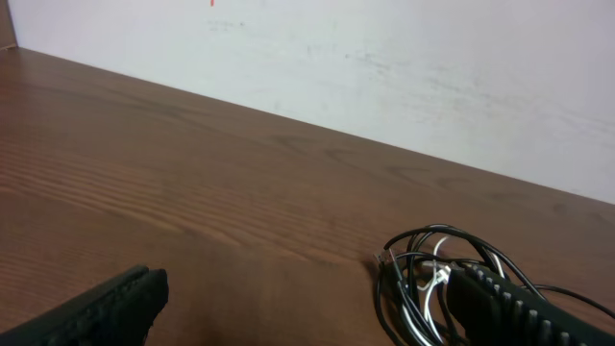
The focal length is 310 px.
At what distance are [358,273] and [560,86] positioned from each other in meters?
0.53

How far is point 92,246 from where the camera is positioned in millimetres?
277

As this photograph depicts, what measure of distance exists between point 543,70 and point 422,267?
46.2 centimetres

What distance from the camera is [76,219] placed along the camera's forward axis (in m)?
0.30

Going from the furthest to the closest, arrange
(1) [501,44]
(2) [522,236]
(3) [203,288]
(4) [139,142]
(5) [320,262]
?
(1) [501,44]
(2) [522,236]
(4) [139,142]
(5) [320,262]
(3) [203,288]

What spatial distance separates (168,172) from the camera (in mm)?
389

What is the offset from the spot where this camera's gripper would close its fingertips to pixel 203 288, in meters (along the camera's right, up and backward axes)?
(-0.091, -0.066, -0.175)

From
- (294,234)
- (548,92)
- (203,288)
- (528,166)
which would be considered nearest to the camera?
(203,288)

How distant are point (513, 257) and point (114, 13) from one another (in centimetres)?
75.2

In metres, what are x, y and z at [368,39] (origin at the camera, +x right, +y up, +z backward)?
(0.102, 0.232, -0.540)

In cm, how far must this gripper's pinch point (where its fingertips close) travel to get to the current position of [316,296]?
21.3

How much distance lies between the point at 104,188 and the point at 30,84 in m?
0.31

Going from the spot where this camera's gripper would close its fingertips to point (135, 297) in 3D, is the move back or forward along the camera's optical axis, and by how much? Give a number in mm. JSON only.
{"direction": "back", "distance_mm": 19}

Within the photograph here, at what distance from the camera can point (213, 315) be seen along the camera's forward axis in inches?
9.92

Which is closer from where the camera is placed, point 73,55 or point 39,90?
point 39,90

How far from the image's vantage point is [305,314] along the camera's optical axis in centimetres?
27.2

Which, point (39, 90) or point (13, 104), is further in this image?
point (39, 90)

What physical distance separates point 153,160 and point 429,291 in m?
0.36

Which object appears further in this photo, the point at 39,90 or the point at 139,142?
the point at 39,90

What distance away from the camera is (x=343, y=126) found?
62.4cm

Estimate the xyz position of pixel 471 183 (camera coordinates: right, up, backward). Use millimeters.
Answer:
(301, -18, -578)

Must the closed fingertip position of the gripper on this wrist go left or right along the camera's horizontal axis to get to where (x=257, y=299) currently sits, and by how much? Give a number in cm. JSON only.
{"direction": "left", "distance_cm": 4.5}

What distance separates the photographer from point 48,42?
0.59 m

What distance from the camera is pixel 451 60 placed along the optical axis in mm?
546

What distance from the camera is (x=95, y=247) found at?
0.906ft

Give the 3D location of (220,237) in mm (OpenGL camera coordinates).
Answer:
(-92, -67, -322)

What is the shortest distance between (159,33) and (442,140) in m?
0.57
